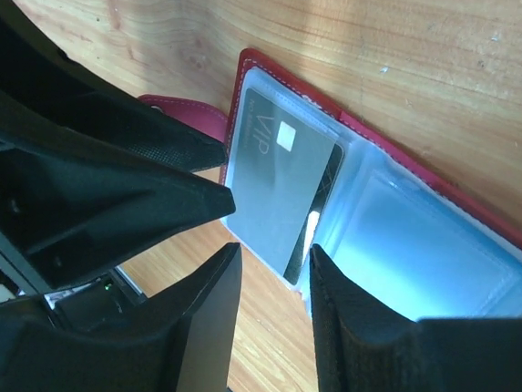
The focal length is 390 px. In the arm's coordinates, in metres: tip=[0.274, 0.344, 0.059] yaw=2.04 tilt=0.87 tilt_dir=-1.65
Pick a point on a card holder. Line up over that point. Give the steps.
Card holder: pixel (330, 189)
Spot straight below the gripper: (321, 226)
Gap right in the image ≈ 0.004 m
Gap up in the image ≈ 0.019 m
Image right, in the arm's axes = (cos(yaw), sin(yaw)) = (cos(2.04), sin(2.04)) = (-0.452, 0.892)
Image up, in the arm's axes = (-sin(yaw), cos(yaw)) = (-0.892, -0.452)
Move = gap right × image right + gap up × image up = 0.004 × (-0.452, 0.892) + 0.019 × (-0.892, -0.452) = (-0.019, -0.005) m
New position = tip + move = (0.274, 0.344) + (-0.019, -0.005) = (0.255, 0.339) m
Distance to move = √((-0.019)² + (-0.005)²) = 0.01965 m
Lined up before the move (within 0.02 m)? 0.01965 < 0.02, so yes
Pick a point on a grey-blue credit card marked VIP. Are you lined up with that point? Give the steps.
Grey-blue credit card marked VIP: pixel (281, 155)
Spot straight below the gripper: (321, 226)
Gap right in the image ≈ -0.023 m
Gap up in the image ≈ 0.026 m
Image right, in the arm's axes = (cos(yaw), sin(yaw)) = (cos(2.04), sin(2.04)) = (-0.452, 0.892)
Image up, in the arm's axes = (-sin(yaw), cos(yaw)) = (-0.892, -0.452)
Move = gap right × image right + gap up × image up = -0.023 × (-0.452, 0.892) + 0.026 × (-0.892, -0.452) = (-0.013, -0.032) m
New position = tip + move = (0.274, 0.344) + (-0.013, -0.032) = (0.261, 0.312) m
Distance to move = √((-0.013)² + (-0.032)²) = 0.035 m
Lined up (within 0.02 m)? 0.035 ≥ 0.02, so no
